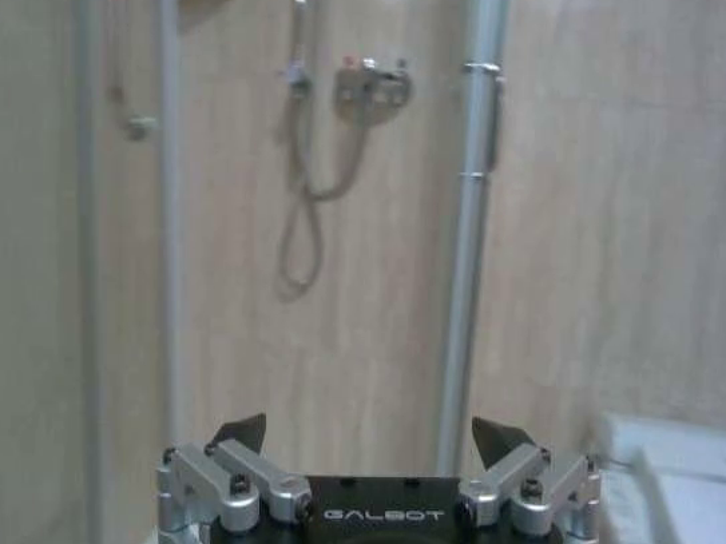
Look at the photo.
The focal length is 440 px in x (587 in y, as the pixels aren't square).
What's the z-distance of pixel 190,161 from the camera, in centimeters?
123.0 centimeters
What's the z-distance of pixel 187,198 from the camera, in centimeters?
122.0 centimeters
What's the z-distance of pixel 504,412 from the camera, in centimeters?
125.5 centimeters
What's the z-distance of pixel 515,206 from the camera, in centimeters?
120.4 centimeters
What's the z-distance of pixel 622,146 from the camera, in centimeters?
115.9 centimeters
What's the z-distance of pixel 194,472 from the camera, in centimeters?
14.8 centimeters
